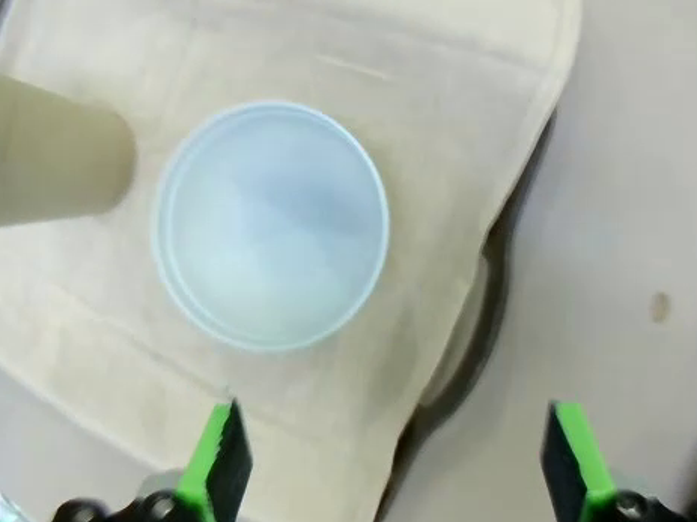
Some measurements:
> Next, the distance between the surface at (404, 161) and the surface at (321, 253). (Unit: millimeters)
About 63 mm, straight-line.
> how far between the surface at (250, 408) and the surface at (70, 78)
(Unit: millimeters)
About 249 mm.
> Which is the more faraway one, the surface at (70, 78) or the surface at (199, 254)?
The surface at (70, 78), I'd say.
